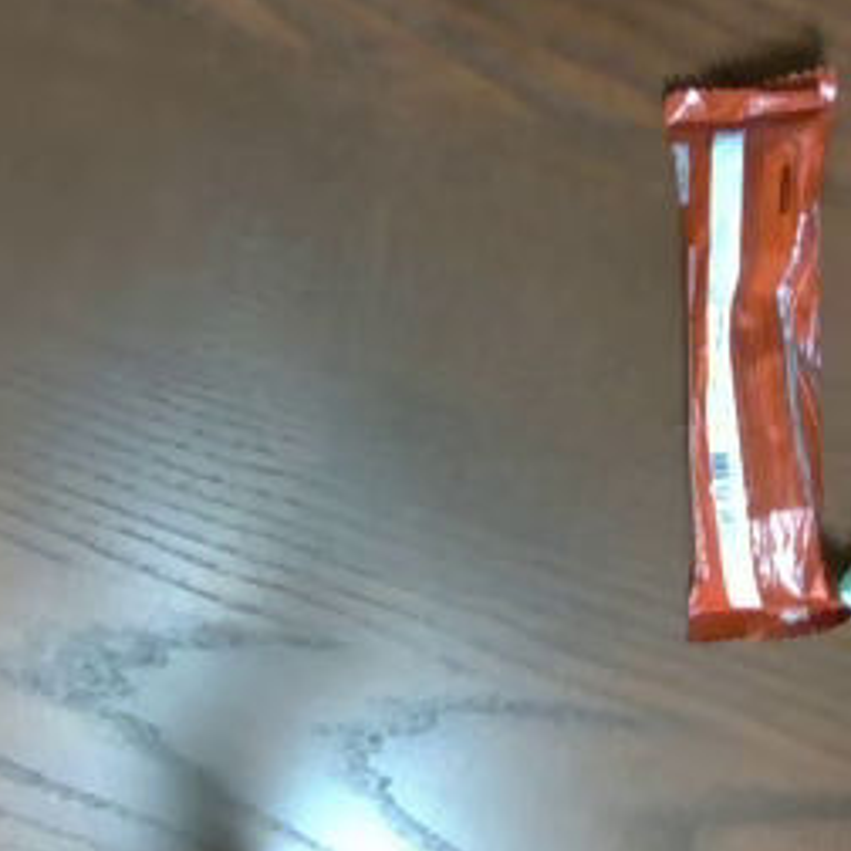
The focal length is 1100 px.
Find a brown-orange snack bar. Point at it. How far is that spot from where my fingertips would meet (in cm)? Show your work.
Where the fingertips would meet: pixel (415, 694), depth ≈ 9.5 cm
Brown-orange snack bar: pixel (751, 133), depth ≈ 34.3 cm
Forward = object depth − fingertip depth = 34.3 − 9.5 = 24.8 cm
Right of the fingertips ≈ 10.3 cm
Down from the fingertips ≈ -8.8 cm
Straight-line distance = √(forward² + right² + down²) = √(24.8² + 10.3² + (-8.8)²) = 28.3 cm
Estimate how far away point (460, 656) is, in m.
0.37
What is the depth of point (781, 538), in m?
0.36
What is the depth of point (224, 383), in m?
0.36
